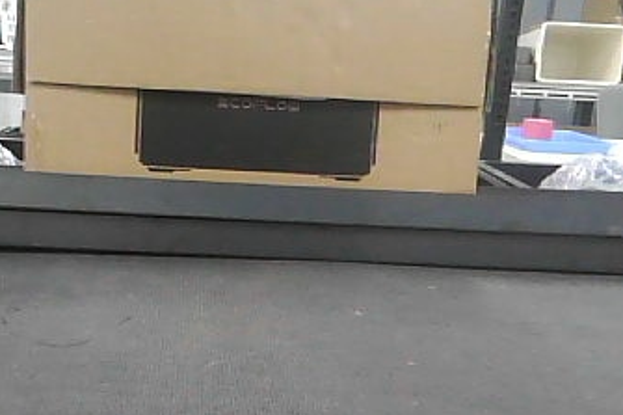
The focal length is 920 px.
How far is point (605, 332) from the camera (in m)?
0.754
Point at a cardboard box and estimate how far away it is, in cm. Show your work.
Pixel: (173, 66)
Opposite edges: (27, 59), (484, 83)
Span in the image = sqrt((484 - 27)^2 + (83 - 59)^2) = 458 px
True span: about 44.9 cm
Depth = focal length * true span / span in the image = 920 * 44.9 / 458 = 90.2 cm
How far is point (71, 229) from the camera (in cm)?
90.1
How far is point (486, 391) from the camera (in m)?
0.617
